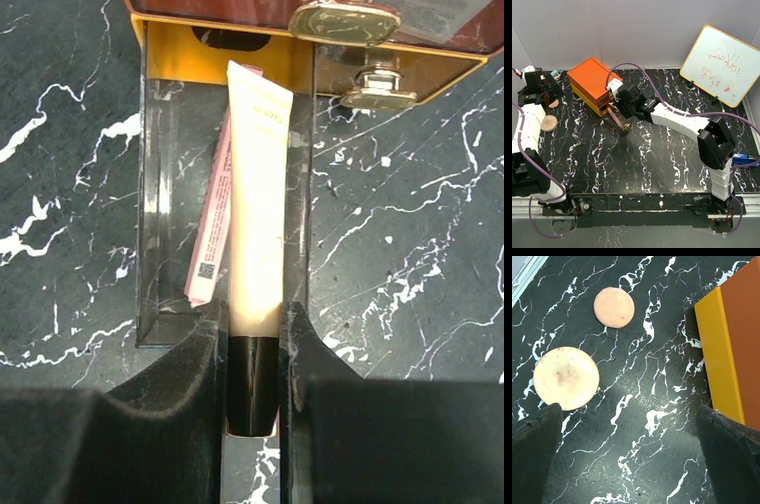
In this image, the depth of the pale tube at <258, 210> is roughly 5.9 in.
The camera's distance to the point at <76, 224> comes out to 10.5 in.
Measured from the camera, the point at <107, 219> is 10.5 in away.
Measured point to point, the point at <487, 31> and the pale tube at <258, 210> are 4.8 in apart.
In this photo, of the point at <397, 292> and the point at <487, 31>, the more distant one is the point at <397, 292>.
The depth at the point at <384, 136> is 11.0 in.
The point at <355, 336> is at a depth of 11.0 in.
